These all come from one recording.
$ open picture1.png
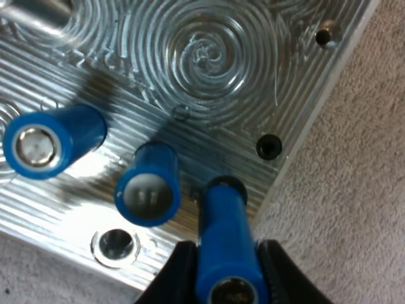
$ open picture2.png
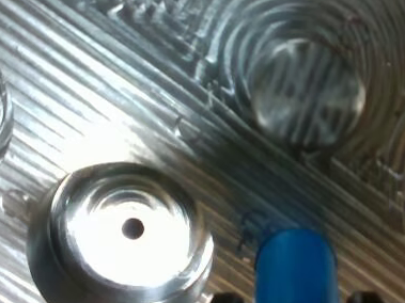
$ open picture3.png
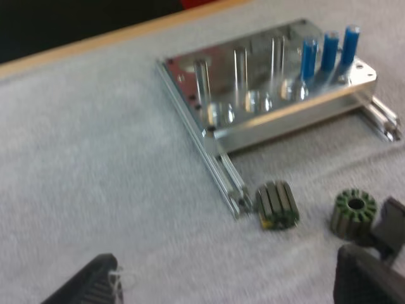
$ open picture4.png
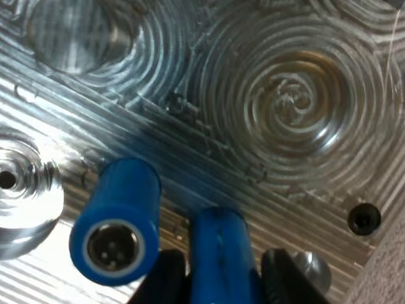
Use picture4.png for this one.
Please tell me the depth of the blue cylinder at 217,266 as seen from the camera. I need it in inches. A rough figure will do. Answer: 4 inches
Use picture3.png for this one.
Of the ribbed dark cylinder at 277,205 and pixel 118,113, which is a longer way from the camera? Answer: pixel 118,113
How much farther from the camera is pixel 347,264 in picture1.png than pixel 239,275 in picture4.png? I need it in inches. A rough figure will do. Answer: 5 inches
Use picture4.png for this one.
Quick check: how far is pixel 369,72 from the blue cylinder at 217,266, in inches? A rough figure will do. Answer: 3 inches
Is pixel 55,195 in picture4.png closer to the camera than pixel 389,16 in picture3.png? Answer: yes
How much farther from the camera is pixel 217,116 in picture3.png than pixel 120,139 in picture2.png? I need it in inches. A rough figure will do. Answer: 13 inches
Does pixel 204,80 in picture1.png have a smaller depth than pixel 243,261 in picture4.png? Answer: no
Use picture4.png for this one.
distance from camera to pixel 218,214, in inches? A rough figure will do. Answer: 6 inches
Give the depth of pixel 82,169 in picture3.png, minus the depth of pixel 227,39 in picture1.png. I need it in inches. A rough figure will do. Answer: 14 inches
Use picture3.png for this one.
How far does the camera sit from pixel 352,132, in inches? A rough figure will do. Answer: 20 inches
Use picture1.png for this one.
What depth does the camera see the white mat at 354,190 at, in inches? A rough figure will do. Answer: 9 inches
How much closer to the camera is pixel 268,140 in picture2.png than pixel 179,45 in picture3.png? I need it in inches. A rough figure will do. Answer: 22 inches
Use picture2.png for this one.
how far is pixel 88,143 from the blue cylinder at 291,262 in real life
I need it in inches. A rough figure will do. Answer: 2 inches
